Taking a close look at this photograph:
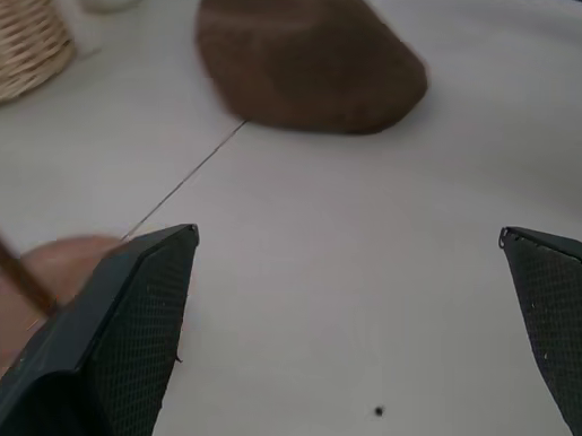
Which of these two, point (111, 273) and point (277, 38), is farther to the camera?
point (277, 38)

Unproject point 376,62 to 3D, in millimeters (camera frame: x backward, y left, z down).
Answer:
(-426, -83, -151)

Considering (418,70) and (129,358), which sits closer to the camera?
(129,358)

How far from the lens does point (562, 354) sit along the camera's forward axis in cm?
7.9

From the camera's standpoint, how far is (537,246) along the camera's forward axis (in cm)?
8.7

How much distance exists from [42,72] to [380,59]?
0.341 metres

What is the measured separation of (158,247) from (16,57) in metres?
0.454

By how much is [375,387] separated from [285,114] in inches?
10.37

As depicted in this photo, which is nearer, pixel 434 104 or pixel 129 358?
pixel 129 358

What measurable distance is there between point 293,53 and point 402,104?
11.6cm

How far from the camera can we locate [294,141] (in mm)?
421

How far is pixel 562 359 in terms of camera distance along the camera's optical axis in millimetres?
79

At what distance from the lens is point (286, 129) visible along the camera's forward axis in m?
0.433

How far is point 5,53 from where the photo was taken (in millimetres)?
427

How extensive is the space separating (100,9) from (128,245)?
0.591 m

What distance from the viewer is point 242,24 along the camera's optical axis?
433 millimetres

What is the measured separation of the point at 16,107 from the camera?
454 millimetres

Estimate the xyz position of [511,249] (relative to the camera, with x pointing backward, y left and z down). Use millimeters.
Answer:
(-97, -49, 7)

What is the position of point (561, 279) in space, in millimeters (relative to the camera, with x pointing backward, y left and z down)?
(-78, -49, 11)

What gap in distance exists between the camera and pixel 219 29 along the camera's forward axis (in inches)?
17.46

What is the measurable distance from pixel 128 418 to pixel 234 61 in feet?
1.362
